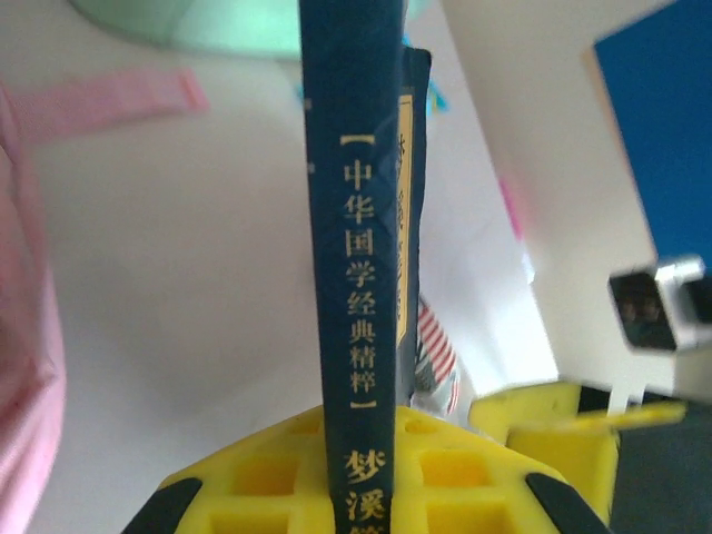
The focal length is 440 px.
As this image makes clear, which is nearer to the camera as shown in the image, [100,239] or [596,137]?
[100,239]

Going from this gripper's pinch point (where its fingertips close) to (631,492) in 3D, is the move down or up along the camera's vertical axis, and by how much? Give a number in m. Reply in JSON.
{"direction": "down", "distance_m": 0.038}

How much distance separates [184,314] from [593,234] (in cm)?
51.7

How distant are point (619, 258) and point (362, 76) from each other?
0.602 m

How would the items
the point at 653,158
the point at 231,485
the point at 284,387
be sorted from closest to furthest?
the point at 231,485 → the point at 284,387 → the point at 653,158

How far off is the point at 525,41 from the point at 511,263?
0.291 metres

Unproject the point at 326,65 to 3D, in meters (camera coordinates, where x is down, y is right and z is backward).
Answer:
(-0.021, -0.003, -0.045)

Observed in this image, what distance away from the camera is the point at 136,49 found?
0.254 meters

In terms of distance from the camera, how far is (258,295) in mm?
276

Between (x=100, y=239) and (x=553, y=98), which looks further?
(x=553, y=98)

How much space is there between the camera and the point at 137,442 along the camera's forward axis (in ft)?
0.696

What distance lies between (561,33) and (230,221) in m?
0.495

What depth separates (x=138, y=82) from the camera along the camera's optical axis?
0.251m

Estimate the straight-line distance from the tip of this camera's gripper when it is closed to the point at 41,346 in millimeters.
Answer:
116

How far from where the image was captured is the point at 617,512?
0.456 ft

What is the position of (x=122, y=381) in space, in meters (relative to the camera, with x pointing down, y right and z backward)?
(0.056, -0.115, -0.214)

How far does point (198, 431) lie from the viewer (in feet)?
0.767

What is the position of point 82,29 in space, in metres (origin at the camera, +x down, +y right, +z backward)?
(-0.129, -0.149, -0.235)

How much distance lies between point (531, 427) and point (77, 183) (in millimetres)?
237

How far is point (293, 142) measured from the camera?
324 mm

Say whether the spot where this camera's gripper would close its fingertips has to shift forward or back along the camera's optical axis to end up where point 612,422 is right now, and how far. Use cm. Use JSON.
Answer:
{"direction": "forward", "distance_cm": 6.5}

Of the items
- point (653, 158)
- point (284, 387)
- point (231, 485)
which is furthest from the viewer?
point (653, 158)

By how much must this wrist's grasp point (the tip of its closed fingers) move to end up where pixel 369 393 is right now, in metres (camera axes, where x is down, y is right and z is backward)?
(-0.019, 0.000, 0.038)

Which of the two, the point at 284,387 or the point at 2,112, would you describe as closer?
the point at 2,112

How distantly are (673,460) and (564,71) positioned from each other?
526 millimetres

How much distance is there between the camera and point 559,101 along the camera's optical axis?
1.812 ft

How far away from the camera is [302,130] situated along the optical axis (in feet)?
1.089
